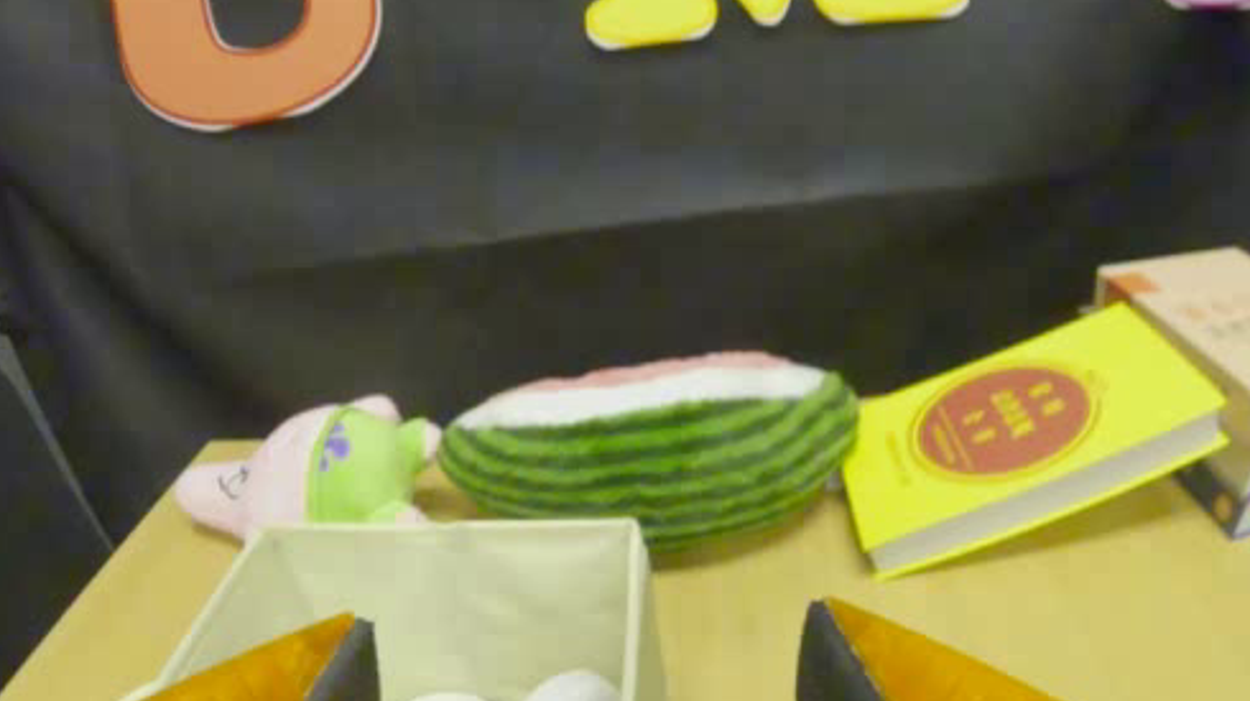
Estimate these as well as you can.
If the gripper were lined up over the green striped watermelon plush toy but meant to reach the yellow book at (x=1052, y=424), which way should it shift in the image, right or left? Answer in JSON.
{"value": "right"}
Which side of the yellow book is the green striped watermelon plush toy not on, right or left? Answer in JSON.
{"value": "right"}
